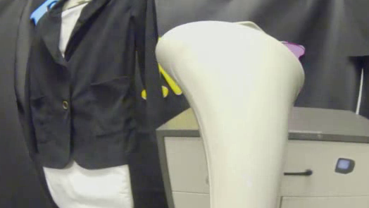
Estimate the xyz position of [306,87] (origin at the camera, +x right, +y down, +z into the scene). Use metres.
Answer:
(0.517, -0.107, 0.898)

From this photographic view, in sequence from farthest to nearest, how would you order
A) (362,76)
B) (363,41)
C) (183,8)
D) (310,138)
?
1. (183,8)
2. (362,76)
3. (363,41)
4. (310,138)

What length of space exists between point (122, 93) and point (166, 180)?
0.859 feet

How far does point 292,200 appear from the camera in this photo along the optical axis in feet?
1.325

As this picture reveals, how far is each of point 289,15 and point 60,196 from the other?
1.163m

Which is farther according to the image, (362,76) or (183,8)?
(183,8)

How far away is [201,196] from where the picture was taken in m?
0.462

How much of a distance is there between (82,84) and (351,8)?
1.033 meters

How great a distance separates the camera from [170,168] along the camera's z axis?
47.4cm

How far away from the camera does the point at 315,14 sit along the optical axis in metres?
0.833

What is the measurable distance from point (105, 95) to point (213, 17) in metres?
0.640

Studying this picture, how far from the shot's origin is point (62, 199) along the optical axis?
58.3 cm

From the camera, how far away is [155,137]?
23.12 inches

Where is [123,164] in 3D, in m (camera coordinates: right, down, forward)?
(-0.155, 0.158, 0.531)

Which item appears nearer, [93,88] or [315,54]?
[93,88]

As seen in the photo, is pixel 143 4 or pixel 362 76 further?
pixel 362 76

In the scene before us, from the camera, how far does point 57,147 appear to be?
0.580m

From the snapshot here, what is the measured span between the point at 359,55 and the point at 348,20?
21.1cm

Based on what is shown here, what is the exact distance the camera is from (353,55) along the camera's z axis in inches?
28.80

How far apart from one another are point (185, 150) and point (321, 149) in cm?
27.6

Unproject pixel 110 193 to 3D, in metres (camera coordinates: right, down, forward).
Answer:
(-0.207, 0.248, 0.530)

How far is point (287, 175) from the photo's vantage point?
0.402 m

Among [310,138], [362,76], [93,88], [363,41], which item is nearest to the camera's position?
[310,138]
